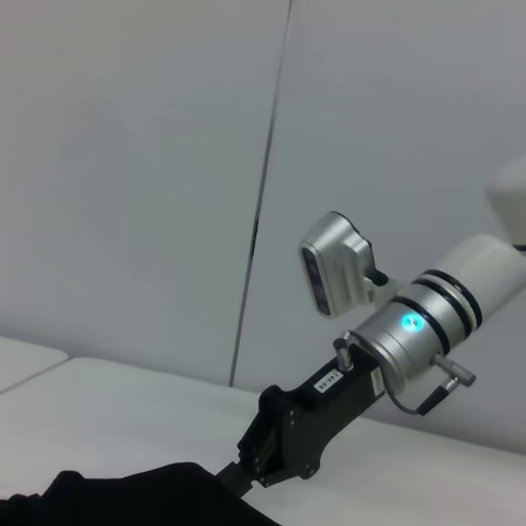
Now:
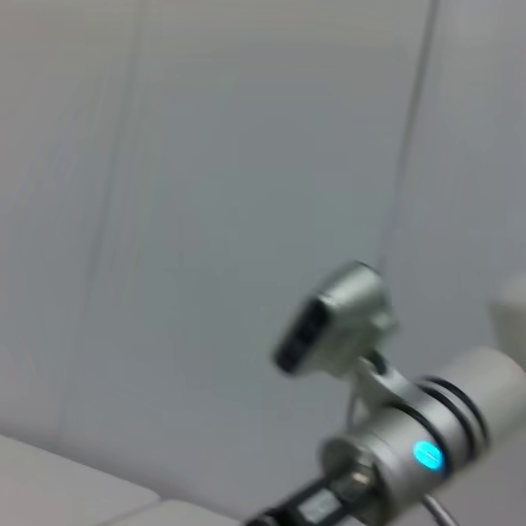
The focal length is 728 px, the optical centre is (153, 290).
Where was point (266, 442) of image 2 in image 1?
[170, 290]
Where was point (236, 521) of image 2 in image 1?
[147, 370]
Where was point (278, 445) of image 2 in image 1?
[182, 291]
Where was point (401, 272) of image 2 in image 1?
[295, 101]
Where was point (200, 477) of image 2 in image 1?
[108, 332]
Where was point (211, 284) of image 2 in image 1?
[101, 132]
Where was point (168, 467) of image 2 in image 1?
[75, 326]
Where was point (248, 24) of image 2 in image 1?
out of view
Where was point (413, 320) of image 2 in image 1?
[308, 151]
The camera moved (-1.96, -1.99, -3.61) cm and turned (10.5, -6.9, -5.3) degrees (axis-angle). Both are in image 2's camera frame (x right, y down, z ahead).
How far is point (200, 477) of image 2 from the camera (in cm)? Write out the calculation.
Same point in image 1: (108, 332)
Lens distortion: small
Without the rotation = (108, 332) rotated by (-10.5, 6.9, 5.3) degrees = (186, 468)
Disparity in x = 186 − 200 = -14 px
Pixels from centre = 186 − 153 = 33 px
Depth = (focal length × move right − pixels from centre × move ahead) / disparity = (728 × (-1.96) − 33 × (-3.61)) / (-14) = (-1426.88 − (-119.13)) / (-14) = -1307.75 / (-14) = 93.4 cm
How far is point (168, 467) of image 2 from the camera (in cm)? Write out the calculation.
Same point in image 1: (75, 326)
Lens distortion: small
Without the rotation = (75, 326) rotated by (-10.5, 6.9, 5.3) degrees = (153, 458)
Disparity in x = 153 − 168 = -15 px
Pixels from centre = 153 − 153 = 0 px
Depth = (focal length × move right − pixels from centre × move ahead) / disparity = (728 × (-1.96) − 0 × (-3.61)) / (-15) = (-1426.88 − 0) / (-15) = -1426.88 / (-15) = 95.1 cm
